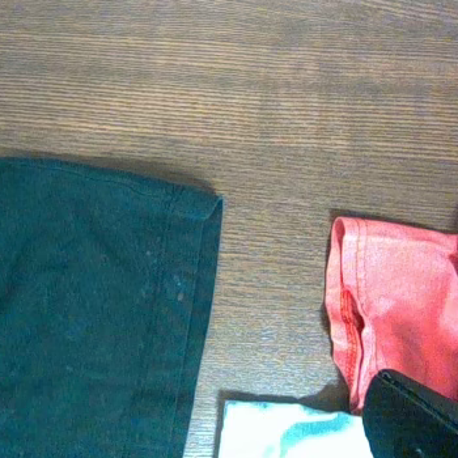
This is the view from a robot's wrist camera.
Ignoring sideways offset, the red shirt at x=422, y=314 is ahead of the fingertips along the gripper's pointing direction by 14.6 centimetres.
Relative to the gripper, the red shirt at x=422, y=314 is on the right.
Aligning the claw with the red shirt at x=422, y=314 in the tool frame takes 15.5 centimetres right and 8.2 centimetres down.
